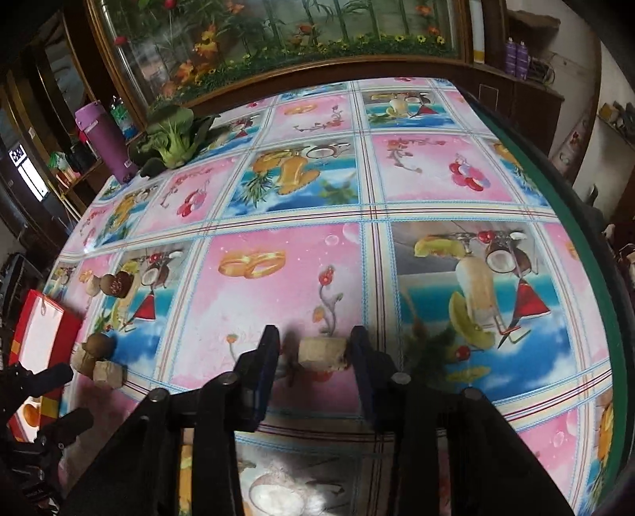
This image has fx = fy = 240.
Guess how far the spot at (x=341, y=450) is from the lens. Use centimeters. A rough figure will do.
9

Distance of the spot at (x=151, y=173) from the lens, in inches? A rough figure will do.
13

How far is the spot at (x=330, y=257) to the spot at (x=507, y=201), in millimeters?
164

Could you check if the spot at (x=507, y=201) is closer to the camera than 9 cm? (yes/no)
No.

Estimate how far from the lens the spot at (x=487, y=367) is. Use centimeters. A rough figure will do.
10

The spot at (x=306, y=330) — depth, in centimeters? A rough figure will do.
14

